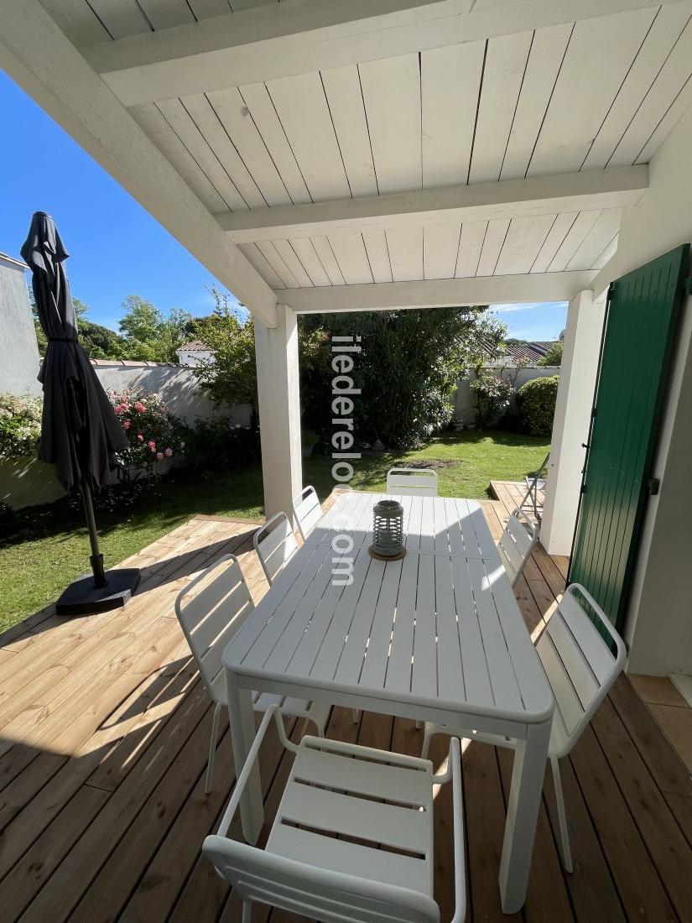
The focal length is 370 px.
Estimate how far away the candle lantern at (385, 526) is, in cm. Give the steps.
Endpoints: (387, 499), (387, 560)
Physical span ≈ 30.7 cm
Span in pixels = 560 - 499 = 61 px
Depth = focal length * physical span / span in pixels = 370 * 30.7 / 61 = 186.2 cm
